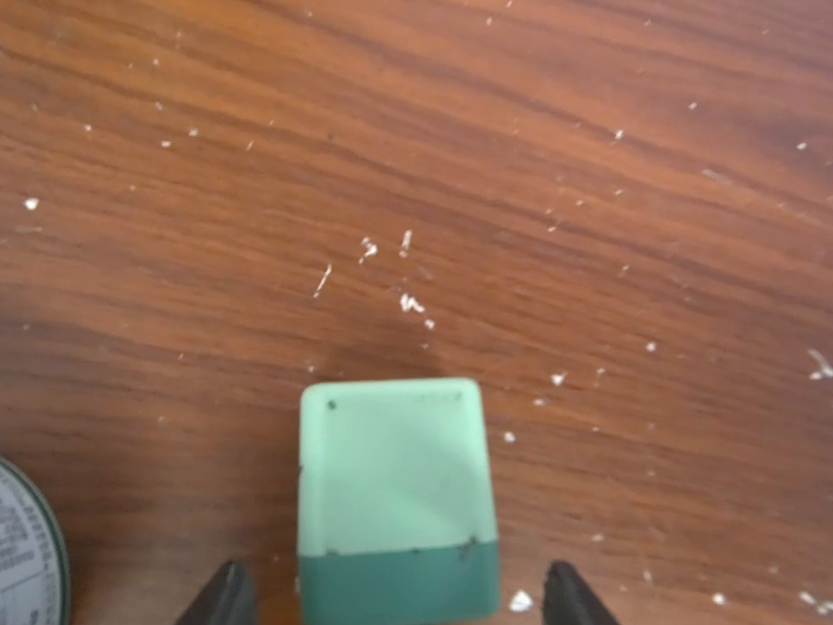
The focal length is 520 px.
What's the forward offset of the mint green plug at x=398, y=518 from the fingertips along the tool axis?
0.9 cm
